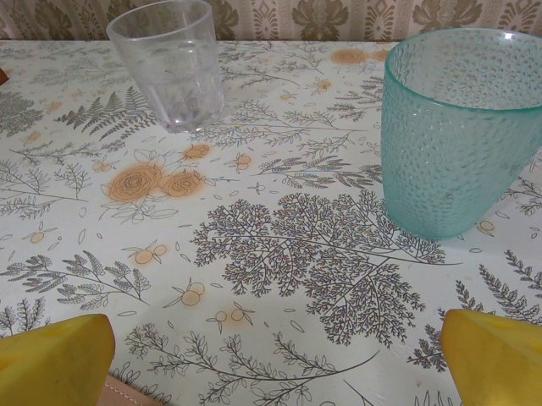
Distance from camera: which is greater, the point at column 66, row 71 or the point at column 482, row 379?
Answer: the point at column 66, row 71
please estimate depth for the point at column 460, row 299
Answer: 17.3 cm
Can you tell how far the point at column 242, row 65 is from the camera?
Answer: 38.4 cm
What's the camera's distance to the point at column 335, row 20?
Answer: 39.6 cm
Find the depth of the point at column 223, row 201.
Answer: 24.0 cm
